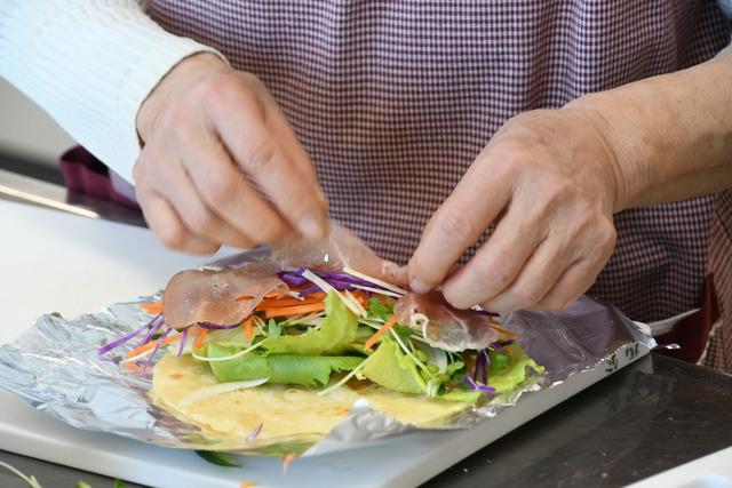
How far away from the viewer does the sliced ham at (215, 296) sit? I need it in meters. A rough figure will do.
1.06 m or so.
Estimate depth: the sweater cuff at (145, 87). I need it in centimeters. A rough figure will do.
The sweater cuff at (145, 87) sits about 112 cm away.
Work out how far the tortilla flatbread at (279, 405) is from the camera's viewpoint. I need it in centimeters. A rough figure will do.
The camera is 102 cm from the tortilla flatbread at (279, 405).
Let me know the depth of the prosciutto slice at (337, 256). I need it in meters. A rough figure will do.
Somewhere near 1.08 m.
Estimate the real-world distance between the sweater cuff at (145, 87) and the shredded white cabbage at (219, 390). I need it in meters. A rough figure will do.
Somewhere around 0.21 m.
